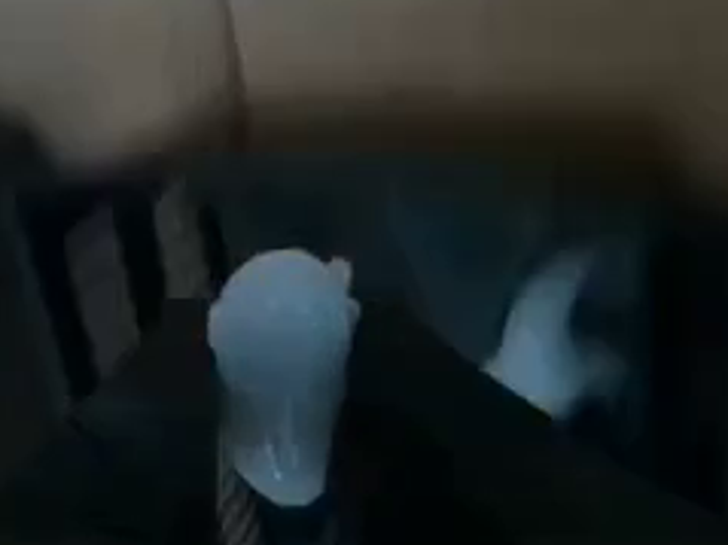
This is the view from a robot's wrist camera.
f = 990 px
Estimate the true distance between pixel [360, 360] and pixel [339, 111]. In millimeters, please. No need to be exact.
100 mm
Estimate the true distance between pixel [388, 403] and pixel [650, 77]. In millimeters, please. No need to be exact.
104 mm
Estimate the true distance between pixel [568, 159] and pixel [4, 400]. In millimeters, please. No need to be exact.
117 mm
Is pixel [388, 403] nearer the camera than pixel [339, 111] is? Return a boolean.
true
Quick sanity check: pixel [598, 366] more than 400 mm out from the camera? Return a boolean.
false
